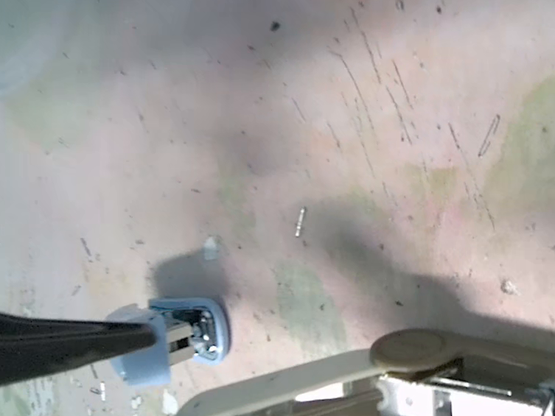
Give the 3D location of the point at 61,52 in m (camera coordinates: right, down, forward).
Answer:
(-0.112, -0.083, 0.332)

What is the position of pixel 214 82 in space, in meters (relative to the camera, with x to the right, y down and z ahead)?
(-0.022, -0.050, 0.228)

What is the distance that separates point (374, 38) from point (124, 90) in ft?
0.534

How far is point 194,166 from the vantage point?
0.812 feet

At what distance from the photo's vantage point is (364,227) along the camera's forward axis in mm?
173

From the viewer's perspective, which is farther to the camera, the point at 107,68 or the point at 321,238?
the point at 107,68

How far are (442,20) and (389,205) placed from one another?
0.191 feet

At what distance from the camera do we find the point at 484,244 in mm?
137

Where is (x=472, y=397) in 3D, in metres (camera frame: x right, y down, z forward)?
(0.052, 0.048, 0.127)

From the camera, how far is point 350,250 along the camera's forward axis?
0.590ft

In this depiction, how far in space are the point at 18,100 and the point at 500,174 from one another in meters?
0.343

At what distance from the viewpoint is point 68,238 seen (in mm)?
361

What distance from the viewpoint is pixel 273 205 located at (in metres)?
0.209

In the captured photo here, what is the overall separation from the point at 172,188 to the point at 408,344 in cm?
15.1

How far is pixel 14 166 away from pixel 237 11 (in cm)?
25.6

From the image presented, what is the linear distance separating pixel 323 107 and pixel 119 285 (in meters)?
0.184

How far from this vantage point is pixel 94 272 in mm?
339

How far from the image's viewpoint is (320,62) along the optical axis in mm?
179

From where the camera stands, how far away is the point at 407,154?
0.155m
